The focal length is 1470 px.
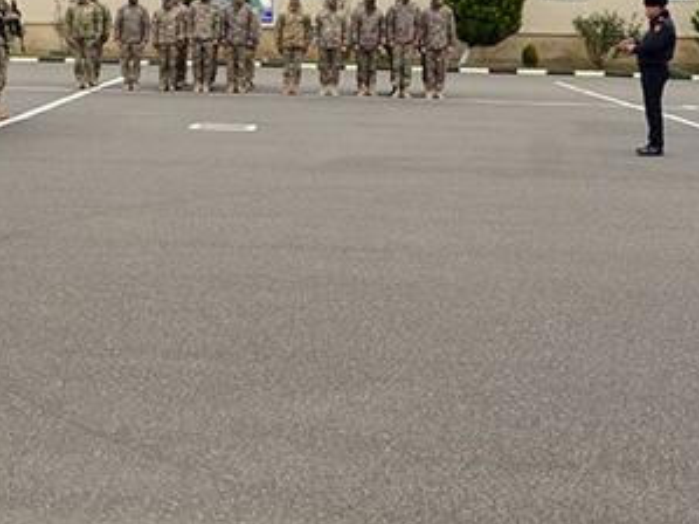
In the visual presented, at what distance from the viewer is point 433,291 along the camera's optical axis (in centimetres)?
824

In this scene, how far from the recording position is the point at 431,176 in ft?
45.0

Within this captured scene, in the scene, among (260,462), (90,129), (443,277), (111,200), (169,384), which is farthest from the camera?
(90,129)

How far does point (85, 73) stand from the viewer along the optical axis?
79.4ft

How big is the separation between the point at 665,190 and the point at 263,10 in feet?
79.8

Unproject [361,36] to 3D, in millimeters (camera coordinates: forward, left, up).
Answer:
(25730, -200, 3946)

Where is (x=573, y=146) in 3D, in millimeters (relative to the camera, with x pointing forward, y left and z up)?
(17077, -2519, 1325)

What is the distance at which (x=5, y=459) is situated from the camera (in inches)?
193

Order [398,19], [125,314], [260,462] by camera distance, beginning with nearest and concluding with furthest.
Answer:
1. [260,462]
2. [125,314]
3. [398,19]

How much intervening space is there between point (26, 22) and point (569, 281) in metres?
30.7

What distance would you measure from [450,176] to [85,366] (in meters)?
7.91

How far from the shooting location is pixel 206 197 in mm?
11683

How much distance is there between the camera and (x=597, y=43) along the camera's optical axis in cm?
3694

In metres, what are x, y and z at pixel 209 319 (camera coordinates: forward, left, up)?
(7.26, 0.69, -0.28)

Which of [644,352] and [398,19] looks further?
[398,19]

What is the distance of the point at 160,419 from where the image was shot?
5.47m

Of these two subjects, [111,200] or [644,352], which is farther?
[111,200]

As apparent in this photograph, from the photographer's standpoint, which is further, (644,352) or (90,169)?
(90,169)

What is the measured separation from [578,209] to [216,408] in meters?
6.63

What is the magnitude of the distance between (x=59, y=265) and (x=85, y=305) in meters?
1.13

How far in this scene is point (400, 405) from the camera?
584 centimetres

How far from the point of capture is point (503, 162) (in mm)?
15105

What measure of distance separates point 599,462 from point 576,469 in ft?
0.44
